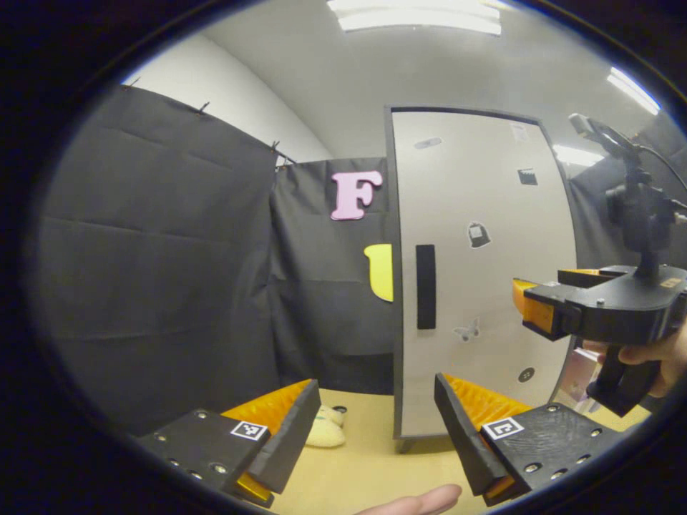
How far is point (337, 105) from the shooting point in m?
2.110

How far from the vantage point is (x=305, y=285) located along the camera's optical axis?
1.133m

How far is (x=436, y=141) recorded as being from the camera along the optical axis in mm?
388

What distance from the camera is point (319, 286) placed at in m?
1.117

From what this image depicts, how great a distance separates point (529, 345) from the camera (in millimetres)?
307

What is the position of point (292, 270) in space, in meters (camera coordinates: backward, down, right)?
(-1.197, 0.079, -0.274)

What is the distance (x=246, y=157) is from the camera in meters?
1.128

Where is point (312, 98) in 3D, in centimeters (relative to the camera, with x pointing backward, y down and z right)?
(-195.2, -200.4, -41.7)

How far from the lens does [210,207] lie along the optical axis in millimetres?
908

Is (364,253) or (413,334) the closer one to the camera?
(413,334)

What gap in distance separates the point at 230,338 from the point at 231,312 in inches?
5.39

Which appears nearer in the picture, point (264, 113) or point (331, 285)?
point (331, 285)

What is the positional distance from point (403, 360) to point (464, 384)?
0.289 meters

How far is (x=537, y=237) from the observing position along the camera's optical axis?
0.324 metres

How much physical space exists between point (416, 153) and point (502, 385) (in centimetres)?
57.1

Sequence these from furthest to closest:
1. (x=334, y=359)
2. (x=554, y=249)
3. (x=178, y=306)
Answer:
(x=334, y=359) → (x=178, y=306) → (x=554, y=249)

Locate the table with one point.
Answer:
(364, 458)

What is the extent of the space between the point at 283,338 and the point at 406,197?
1.063 meters
